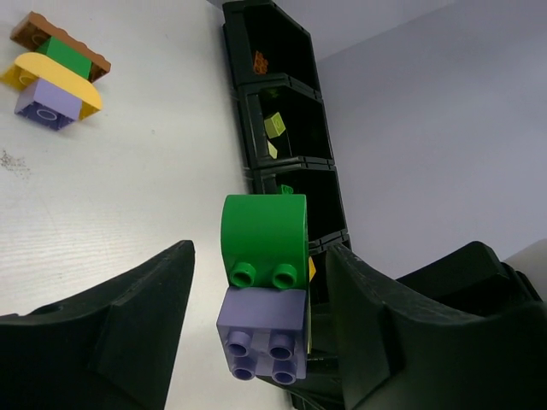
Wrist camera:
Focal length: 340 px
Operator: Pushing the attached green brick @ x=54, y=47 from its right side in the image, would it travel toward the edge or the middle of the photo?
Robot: the edge
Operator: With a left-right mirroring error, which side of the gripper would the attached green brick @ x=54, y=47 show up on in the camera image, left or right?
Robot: right
